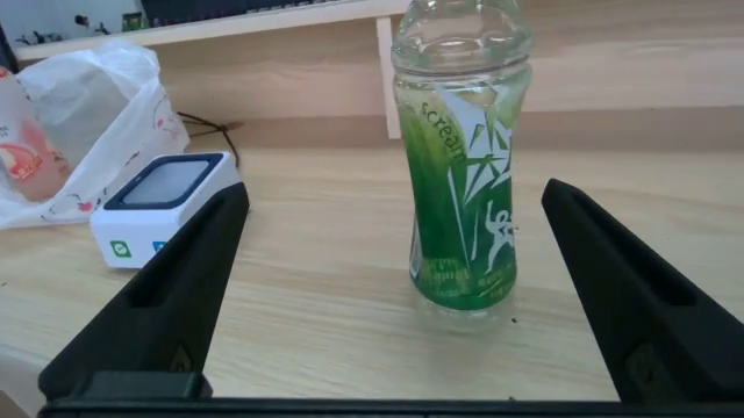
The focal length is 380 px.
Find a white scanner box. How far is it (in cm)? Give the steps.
Position in the image: (162, 209)
Edge pixels: (102, 252), (218, 152)
Size in the image = sqrt((218 - 102)^2 + (252 - 152)^2) = 153 px
Actual size ≈ 13.9 cm
Distance from the camera = focal length * actual size / size in the image = 380 * 13.9 / 153 = 34.5 cm
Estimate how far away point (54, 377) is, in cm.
6.1
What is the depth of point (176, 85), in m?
0.749
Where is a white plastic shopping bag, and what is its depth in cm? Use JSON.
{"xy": [100, 86], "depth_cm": 58.9}
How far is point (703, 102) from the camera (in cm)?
43.6
